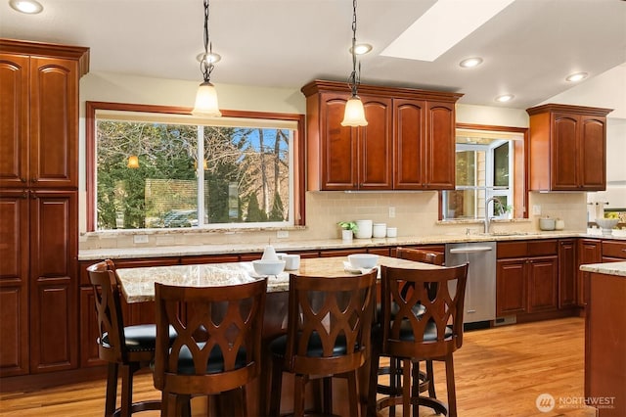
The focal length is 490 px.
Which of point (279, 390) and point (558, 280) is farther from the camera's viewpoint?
point (558, 280)

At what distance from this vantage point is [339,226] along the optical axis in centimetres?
510

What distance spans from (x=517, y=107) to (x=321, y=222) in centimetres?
297

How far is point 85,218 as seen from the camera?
4.18 metres

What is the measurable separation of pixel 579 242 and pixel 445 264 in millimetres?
1872

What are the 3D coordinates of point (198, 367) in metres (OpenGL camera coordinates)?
(-0.46, -0.63, -1.94)

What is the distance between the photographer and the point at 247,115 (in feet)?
15.6

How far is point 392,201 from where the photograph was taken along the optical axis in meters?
5.37

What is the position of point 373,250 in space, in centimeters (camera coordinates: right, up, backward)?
(56, -39, -453)

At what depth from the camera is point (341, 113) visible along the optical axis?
473 centimetres

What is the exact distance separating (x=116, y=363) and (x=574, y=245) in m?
5.08

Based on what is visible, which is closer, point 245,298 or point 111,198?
point 245,298

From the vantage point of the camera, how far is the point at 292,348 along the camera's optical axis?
84.8 inches

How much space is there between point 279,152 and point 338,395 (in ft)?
9.20

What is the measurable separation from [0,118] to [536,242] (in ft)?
16.8

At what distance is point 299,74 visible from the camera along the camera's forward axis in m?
4.63

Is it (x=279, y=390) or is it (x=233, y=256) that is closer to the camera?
(x=279, y=390)

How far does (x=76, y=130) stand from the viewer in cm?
361

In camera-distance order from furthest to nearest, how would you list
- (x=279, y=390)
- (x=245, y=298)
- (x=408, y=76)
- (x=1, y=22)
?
(x=408, y=76) → (x=1, y=22) → (x=279, y=390) → (x=245, y=298)

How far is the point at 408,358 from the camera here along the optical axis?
95.3 inches

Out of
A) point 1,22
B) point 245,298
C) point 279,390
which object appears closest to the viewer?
point 245,298

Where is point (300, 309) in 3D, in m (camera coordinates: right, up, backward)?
(-0.06, -0.48, -2.33)

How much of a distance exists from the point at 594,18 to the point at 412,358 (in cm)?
357
